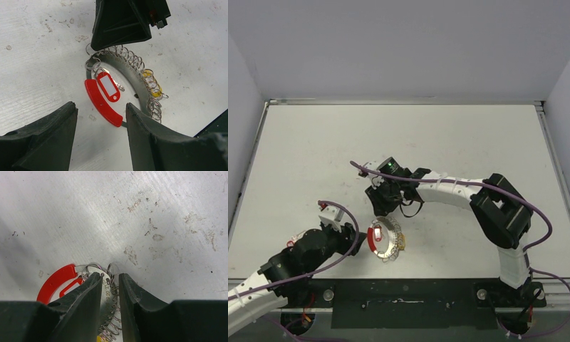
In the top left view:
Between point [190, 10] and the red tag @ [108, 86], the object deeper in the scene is point [190, 10].
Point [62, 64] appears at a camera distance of 216 mm.
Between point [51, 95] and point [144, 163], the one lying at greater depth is point [51, 95].
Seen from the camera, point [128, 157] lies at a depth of 218 mm.
